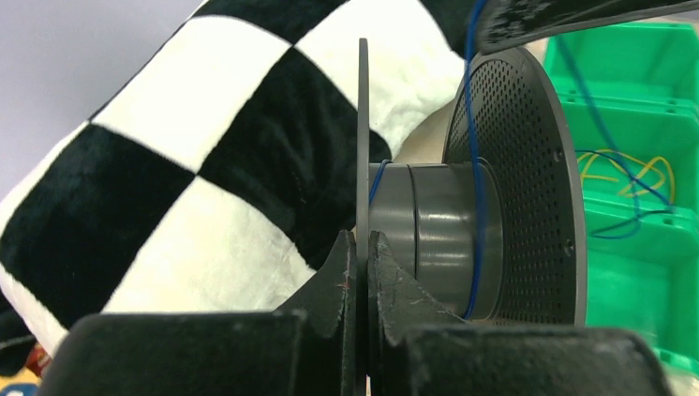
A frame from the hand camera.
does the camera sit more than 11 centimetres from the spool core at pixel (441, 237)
Yes
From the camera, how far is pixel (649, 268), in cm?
38.2
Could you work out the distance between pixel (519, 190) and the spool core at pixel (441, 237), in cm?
3.7
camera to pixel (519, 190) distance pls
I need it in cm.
15.8
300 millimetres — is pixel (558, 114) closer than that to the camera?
Yes
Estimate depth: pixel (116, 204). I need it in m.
0.337
